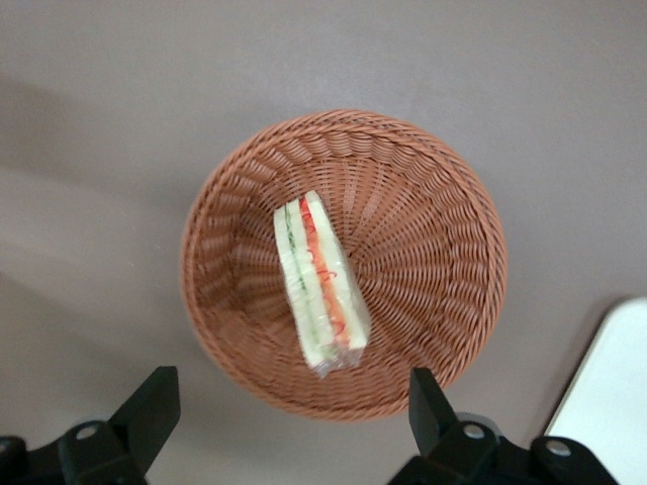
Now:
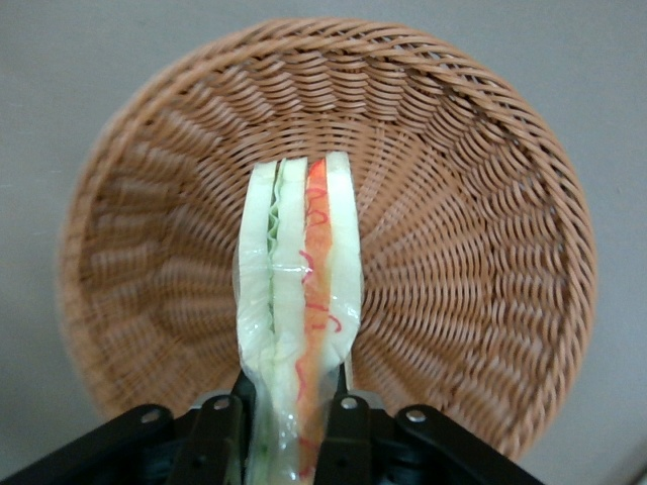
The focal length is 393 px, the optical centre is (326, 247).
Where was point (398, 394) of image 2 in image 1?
[408, 323]
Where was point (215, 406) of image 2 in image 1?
on the gripper
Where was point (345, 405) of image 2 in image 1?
on the gripper
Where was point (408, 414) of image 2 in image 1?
on the gripper
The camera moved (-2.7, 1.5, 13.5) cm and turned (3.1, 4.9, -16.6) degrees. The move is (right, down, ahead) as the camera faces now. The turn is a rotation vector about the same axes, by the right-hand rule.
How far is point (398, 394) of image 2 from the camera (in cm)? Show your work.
Match in image 1: (408, 323)
Lens distortion: small
Corrected for the turn = (408, 323) rotated by (-3.1, -4.9, 16.6) degrees = (347, 360)
Disparity in x = 347 - 398 = -51 px
Pixels from centre = 347 - 326 = 21 px
Depth = (focal length × move right - pixels from centre × move ahead) / disparity = (393 × (-2.7) - 21 × 13.5) / (-51) = (-1061.1 - 283.5) / (-51) = -1344.6 / (-51) = 26.4 cm
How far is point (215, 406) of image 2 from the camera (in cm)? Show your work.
Match in image 1: it moves with the camera, so can't triangulate
Depth by eye ≈ 11.5 cm
